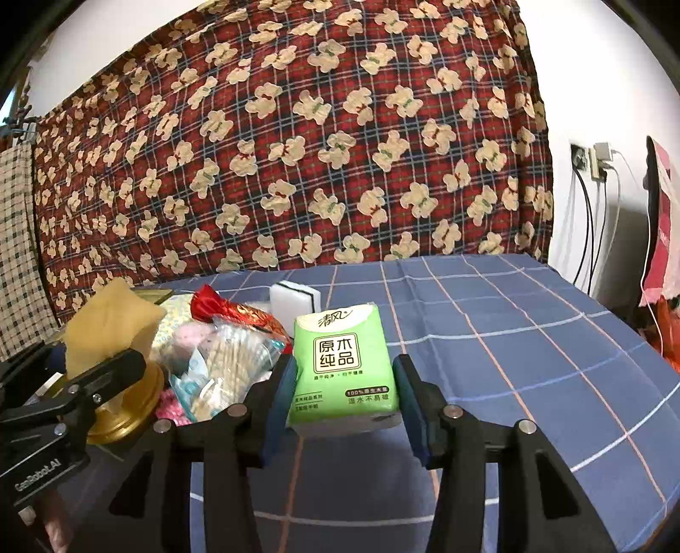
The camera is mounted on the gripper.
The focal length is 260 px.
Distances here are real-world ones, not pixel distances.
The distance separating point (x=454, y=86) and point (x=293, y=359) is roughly 57.0 centimeters.
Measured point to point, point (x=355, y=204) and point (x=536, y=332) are 39.4 centimeters apart.
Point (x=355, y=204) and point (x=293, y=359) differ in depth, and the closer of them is point (x=293, y=359).
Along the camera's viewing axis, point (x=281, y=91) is 37.8 centimeters out.
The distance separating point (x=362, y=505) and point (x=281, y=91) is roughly 58.7 centimeters.
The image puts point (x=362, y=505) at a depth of 11.6 centimeters.
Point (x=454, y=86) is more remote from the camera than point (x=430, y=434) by 29.9 centimeters.
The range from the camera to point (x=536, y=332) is 24.4 centimeters.
